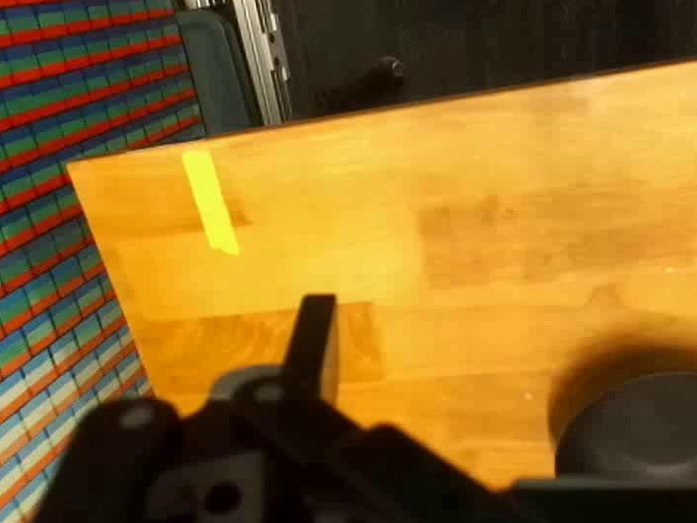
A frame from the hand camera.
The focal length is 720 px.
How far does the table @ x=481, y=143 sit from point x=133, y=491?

Approximately 455 millimetres

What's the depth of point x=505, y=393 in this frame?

Approximately 589 millimetres

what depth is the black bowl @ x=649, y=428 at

Approximately 558 millimetres

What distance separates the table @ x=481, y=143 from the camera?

Approximately 516 millimetres

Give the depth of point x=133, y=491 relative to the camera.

Approximately 93 millimetres

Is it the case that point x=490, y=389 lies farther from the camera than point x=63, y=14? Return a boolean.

False

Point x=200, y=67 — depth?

Approximately 1207 millimetres

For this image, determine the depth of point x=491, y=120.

Approximately 508 millimetres

